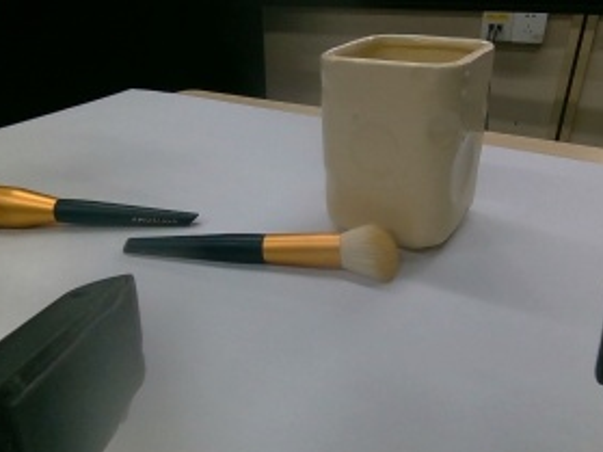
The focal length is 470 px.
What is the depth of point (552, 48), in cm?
128.9
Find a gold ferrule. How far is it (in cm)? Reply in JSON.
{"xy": [18, 208], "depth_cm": 32.2}
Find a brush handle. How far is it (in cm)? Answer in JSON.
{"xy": [72, 210], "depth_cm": 32.3}
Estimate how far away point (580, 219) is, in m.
0.309
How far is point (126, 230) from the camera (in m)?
0.327
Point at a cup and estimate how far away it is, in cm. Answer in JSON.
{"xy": [405, 81], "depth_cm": 23.0}
